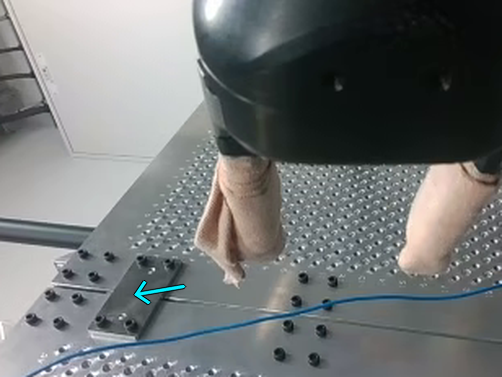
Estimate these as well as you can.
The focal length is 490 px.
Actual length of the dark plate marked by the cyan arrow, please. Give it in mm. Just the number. 98
